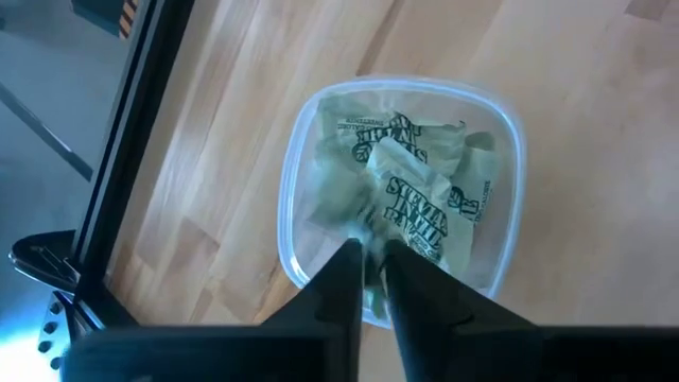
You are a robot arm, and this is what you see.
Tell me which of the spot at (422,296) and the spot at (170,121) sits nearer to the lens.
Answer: spot at (422,296)
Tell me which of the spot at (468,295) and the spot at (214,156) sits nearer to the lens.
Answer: spot at (468,295)
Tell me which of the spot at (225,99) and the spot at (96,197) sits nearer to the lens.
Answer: spot at (225,99)
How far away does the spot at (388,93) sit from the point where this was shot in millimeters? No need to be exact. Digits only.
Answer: 119
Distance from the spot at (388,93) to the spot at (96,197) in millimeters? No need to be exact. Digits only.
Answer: 251
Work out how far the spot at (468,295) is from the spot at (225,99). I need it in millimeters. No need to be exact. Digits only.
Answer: 199
